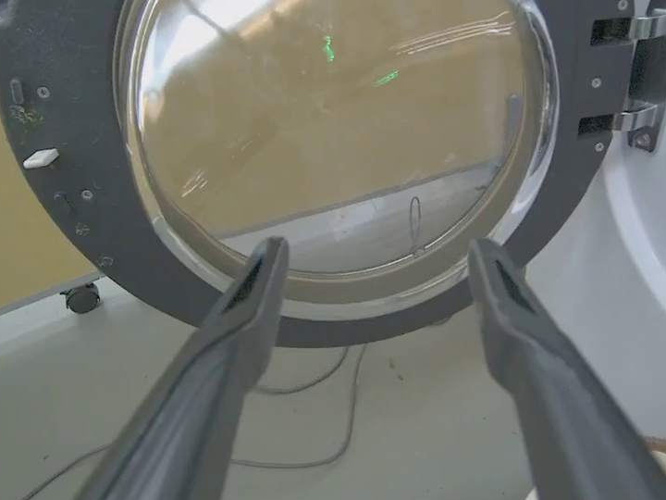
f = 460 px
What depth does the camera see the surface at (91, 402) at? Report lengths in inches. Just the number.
30.8
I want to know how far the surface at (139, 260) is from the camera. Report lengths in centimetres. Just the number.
37.9
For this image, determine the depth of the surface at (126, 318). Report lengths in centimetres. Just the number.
95.8
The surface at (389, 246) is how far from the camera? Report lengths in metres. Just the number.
0.365
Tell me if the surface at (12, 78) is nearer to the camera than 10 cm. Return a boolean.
False
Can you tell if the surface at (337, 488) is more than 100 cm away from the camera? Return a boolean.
False
